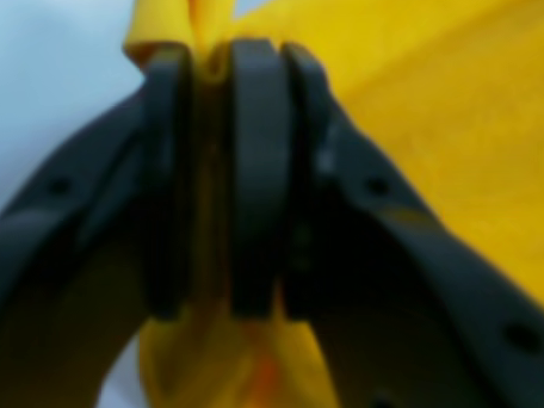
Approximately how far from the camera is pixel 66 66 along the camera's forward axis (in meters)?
0.226

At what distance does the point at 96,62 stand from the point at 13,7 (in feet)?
0.141

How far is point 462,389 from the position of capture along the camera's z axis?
0.065 m

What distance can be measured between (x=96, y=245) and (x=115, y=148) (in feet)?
0.053

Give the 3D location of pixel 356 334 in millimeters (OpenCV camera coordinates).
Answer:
(11, 17, 89)

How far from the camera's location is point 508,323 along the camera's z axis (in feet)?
0.219

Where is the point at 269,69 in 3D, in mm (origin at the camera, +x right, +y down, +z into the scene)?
(-1, -21, 97)

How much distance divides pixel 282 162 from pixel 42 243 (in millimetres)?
35

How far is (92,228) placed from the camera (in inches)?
3.17

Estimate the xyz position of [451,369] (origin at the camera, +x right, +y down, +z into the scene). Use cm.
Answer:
(1.7, 1.6, 6.7)

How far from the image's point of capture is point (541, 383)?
60 mm

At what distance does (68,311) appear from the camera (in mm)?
79

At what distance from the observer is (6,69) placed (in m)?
0.231

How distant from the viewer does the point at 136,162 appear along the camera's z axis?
9.1cm

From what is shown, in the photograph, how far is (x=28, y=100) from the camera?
228mm
